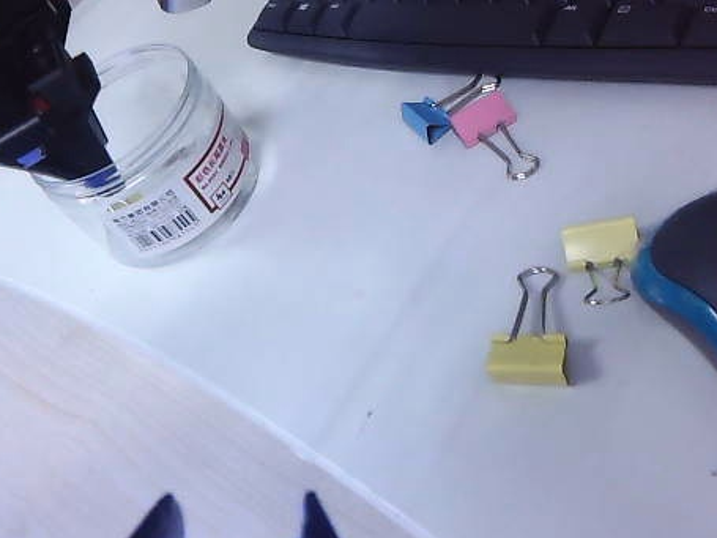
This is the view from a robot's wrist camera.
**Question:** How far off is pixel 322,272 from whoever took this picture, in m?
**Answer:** 0.322 m

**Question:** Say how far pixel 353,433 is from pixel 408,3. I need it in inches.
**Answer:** 8.9 in

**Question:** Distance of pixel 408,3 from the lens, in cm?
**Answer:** 37.3 cm

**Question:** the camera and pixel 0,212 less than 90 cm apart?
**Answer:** yes

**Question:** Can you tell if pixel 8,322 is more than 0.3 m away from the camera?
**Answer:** yes

